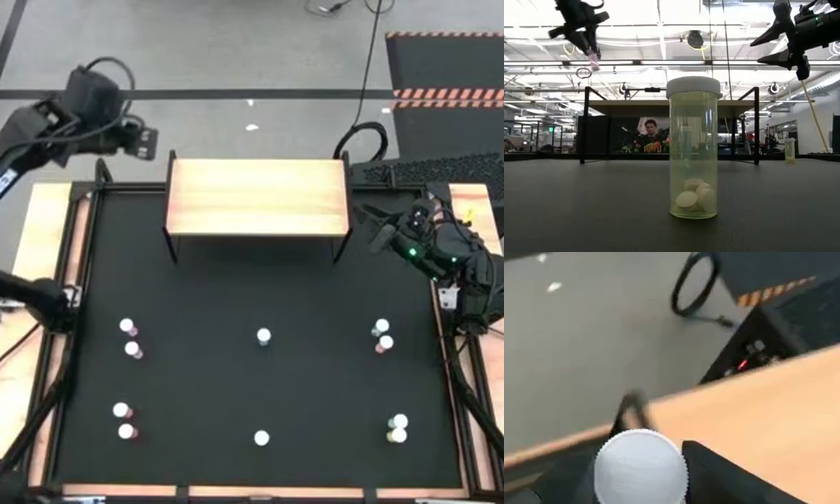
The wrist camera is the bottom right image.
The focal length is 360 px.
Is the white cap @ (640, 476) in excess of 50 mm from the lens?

Yes.

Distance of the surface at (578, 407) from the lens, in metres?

1.262 m.

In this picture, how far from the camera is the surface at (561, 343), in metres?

1.353 m.

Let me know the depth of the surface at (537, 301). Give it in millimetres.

1409 mm.

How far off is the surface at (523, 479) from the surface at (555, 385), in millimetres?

949 mm.

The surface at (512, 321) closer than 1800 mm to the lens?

Yes.

